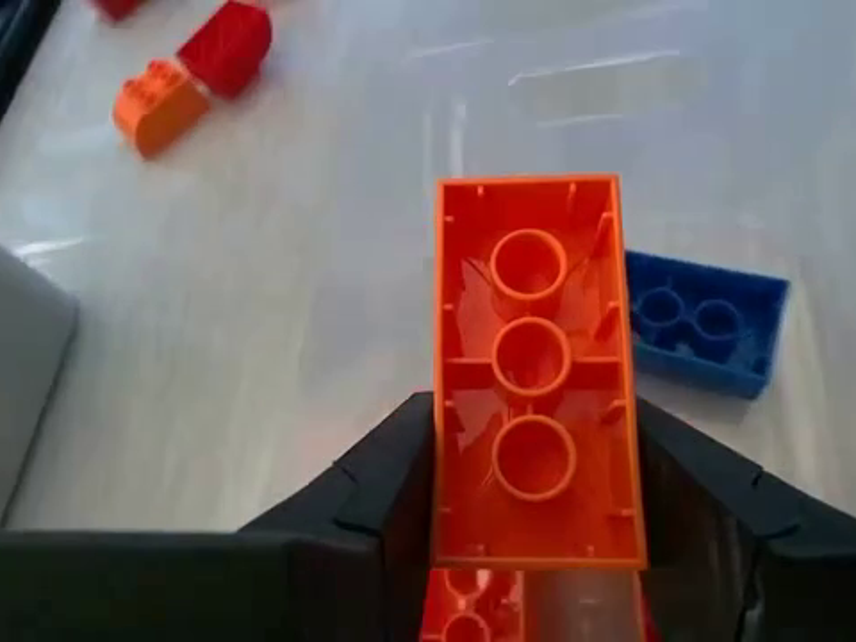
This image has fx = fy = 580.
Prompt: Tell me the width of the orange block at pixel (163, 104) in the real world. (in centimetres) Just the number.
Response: 5

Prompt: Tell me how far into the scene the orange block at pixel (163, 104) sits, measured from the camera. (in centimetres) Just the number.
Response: 30

